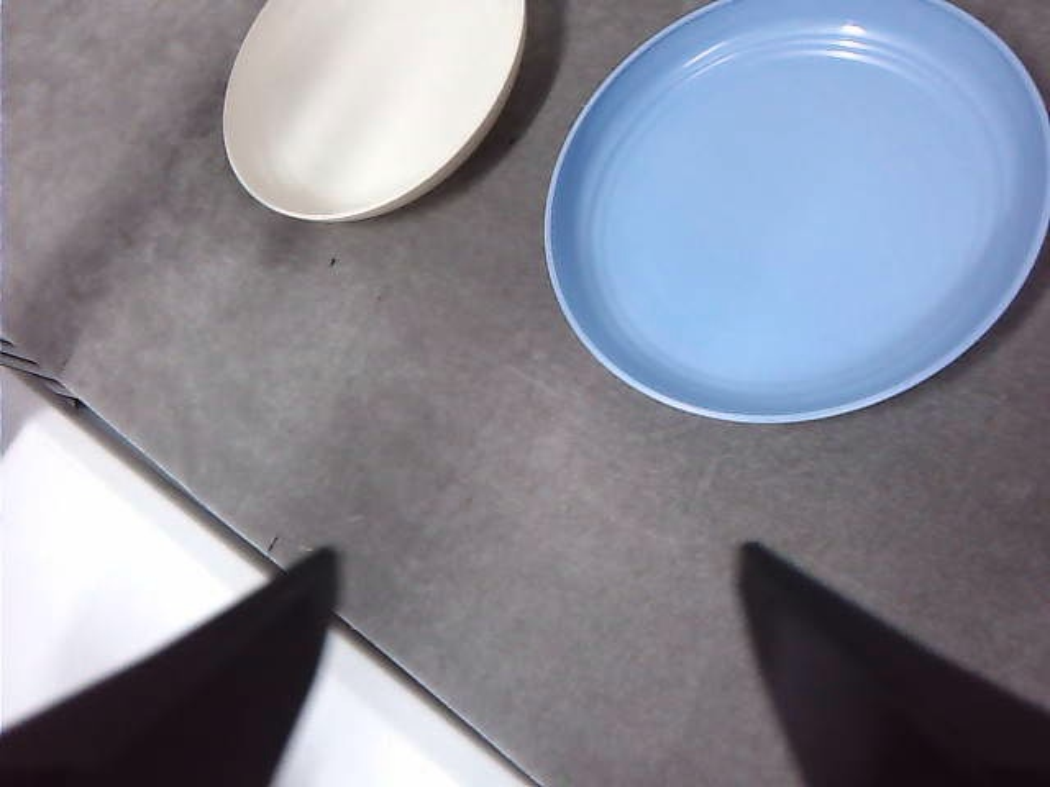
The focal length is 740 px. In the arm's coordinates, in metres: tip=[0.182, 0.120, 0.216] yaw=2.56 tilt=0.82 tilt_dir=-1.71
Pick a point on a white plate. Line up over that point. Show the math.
White plate: at (376, 99)
Spot straight below the gripper: (745, 625)
Offset right in the picture ≈ -0.181 m
Offset up in the picture ≈ 0.293 m
Picture right, in the arm's axes = (cos(yaw), sin(yaw)) = (cos(2.56), sin(2.56)) = (-0.836, 0.549)
Picture up, in the arm's axes = (-sin(yaw), cos(yaw)) = (-0.549, -0.836)
Move = offset right * picture right + offset up * picture up = -0.181 * (-0.836, 0.549) + 0.293 * (-0.549, -0.836) = (-0.010, -0.344) m
Goal = tip + move = (0.182, 0.120) + (-0.010, -0.344) = (0.172, -0.224) m
Length of the move = sqrt((-0.010)^2 + (-0.344)^2) = 0.344 m
Lined up already (within 0.02 m)? 0.344 >= 0.02, so no
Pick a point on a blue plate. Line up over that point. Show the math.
Blue plate: at (801, 205)
Spot straight below the gripper: (745, 625)
Offset right in the picture ≈ 0.040 m
Offset up in the picture ≈ 0.176 m
Picture right, in the arm's axes = (cos(yaw), sin(yaw)) = (cos(2.56), sin(2.56)) = (-0.836, 0.549)
Picture up, in the arm's axes = (-sin(yaw), cos(yaw)) = (-0.549, -0.836)
Move = offset right * picture right + offset up * picture up = 0.040 * (-0.836, 0.549) + 0.176 * (-0.549, -0.836) = (-0.130, -0.125) m
Goal = tip + move = (0.182, 0.120) + (-0.130, -0.125) = (0.052, -0.005) m
Length of the move = sqrt((-0.130)^2 + (-0.125)^2) = 0.180 m
Lined up already (within 0.02 m)? 0.180 >= 0.02, so no
